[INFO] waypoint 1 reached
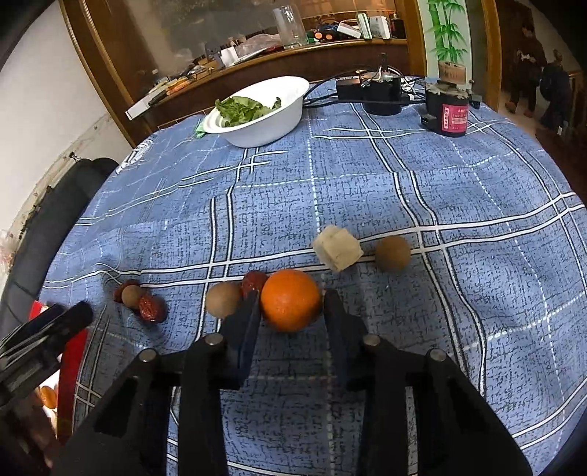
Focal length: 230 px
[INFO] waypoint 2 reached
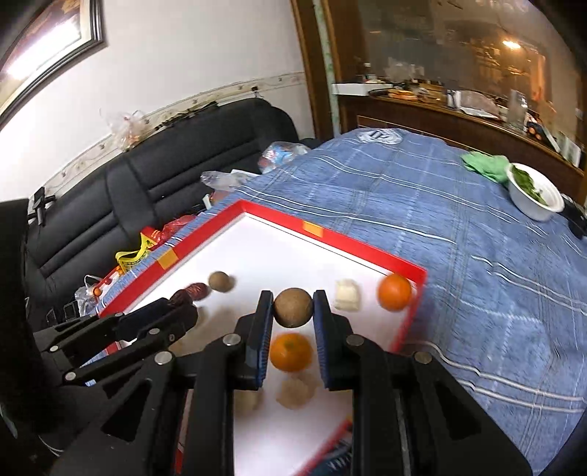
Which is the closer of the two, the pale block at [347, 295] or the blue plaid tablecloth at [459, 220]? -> The pale block
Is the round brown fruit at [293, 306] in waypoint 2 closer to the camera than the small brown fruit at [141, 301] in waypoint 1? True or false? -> True
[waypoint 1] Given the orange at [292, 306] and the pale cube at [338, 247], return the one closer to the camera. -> The orange
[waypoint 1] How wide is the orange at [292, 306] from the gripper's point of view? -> Approx. 1.2 inches
